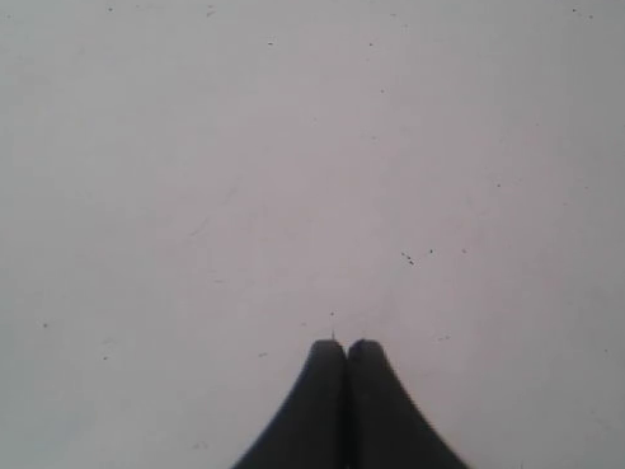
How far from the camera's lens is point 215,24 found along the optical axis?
0.460m

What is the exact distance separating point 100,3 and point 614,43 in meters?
0.426

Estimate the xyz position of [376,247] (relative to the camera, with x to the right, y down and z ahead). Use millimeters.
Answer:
(36, 7, 346)

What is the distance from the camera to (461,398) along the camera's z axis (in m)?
0.294

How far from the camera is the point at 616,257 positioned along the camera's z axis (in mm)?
373

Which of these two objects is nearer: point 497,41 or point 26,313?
point 26,313

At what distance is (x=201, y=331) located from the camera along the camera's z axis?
29.4cm

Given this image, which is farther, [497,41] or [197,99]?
[497,41]

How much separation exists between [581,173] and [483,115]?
7.8cm

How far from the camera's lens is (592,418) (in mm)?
299

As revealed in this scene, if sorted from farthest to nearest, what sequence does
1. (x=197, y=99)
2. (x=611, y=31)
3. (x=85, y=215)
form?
(x=611, y=31), (x=197, y=99), (x=85, y=215)

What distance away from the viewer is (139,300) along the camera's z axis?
0.982 ft

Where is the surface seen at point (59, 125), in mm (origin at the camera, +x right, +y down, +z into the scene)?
(-145, -63, 365)

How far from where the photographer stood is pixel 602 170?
424 millimetres

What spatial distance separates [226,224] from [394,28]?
253 millimetres

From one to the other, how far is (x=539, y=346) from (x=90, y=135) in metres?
0.273

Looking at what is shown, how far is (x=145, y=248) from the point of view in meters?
0.319

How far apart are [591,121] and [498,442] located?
280mm

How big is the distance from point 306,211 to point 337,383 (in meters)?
0.260

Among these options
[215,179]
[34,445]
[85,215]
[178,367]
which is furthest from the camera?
[215,179]

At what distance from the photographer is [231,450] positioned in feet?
0.857

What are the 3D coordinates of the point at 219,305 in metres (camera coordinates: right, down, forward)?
(-0.045, 0.034, 0.304)

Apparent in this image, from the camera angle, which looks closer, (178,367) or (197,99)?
(178,367)
